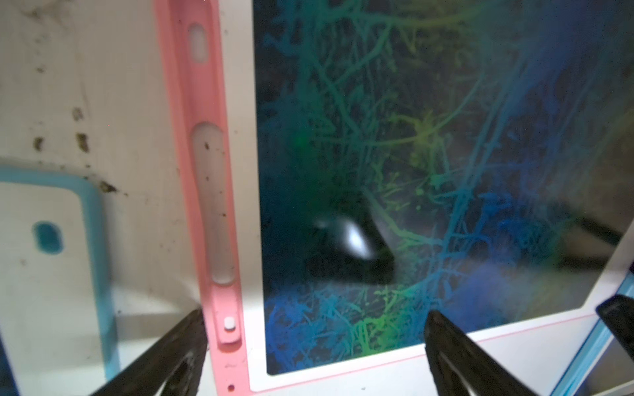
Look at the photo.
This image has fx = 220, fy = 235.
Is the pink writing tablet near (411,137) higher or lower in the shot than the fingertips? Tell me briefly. In the shot, the pink writing tablet near (411,137) appears higher than the fingertips.
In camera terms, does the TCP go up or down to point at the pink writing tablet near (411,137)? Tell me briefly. Up, in the image.
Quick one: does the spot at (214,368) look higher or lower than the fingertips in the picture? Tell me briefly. In the picture, the spot at (214,368) appears lower than the fingertips.
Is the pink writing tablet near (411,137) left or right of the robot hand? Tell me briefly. My answer: right.
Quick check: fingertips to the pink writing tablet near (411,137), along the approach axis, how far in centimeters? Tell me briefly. About 2.5 cm.
